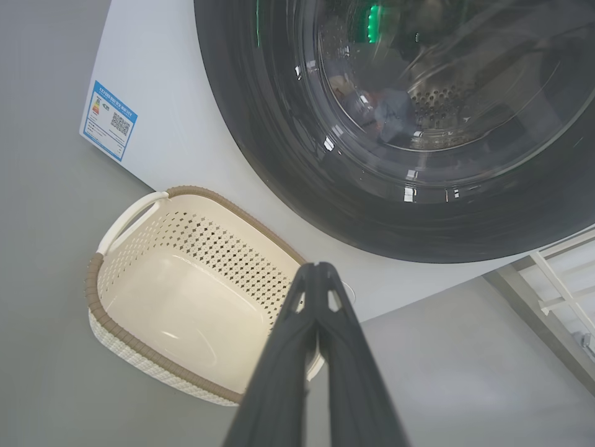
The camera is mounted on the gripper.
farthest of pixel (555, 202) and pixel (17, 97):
pixel (17, 97)
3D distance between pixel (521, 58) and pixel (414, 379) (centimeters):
67
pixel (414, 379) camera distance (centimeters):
67
